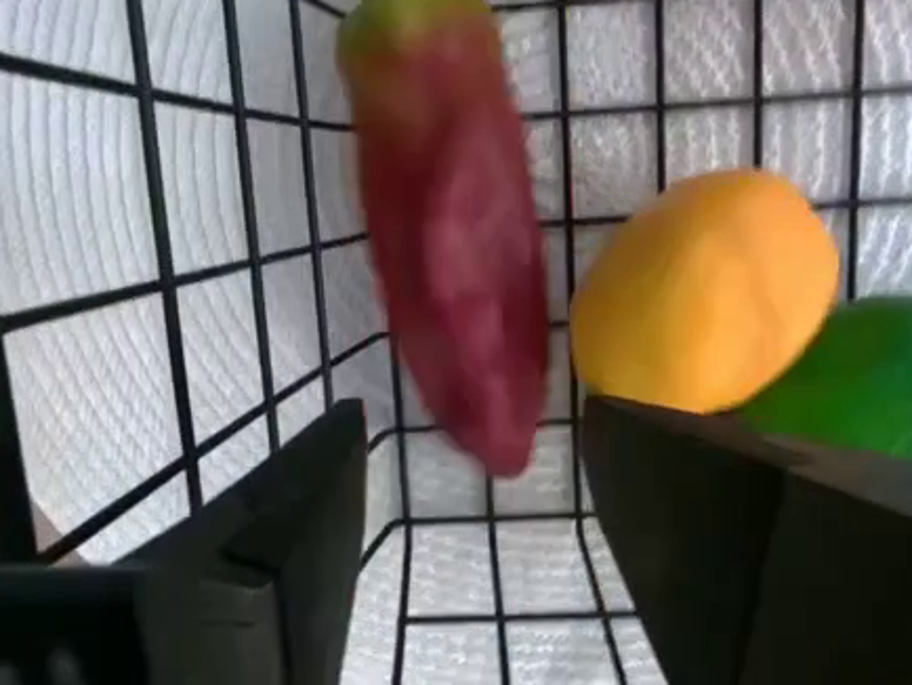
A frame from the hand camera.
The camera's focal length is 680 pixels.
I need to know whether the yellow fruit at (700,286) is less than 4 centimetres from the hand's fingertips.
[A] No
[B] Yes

[A]

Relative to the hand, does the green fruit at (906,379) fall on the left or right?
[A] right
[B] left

[A]

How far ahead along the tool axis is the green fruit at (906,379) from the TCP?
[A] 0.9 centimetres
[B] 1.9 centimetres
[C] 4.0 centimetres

[C]

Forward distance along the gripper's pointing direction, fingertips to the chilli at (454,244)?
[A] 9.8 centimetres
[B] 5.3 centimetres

[B]

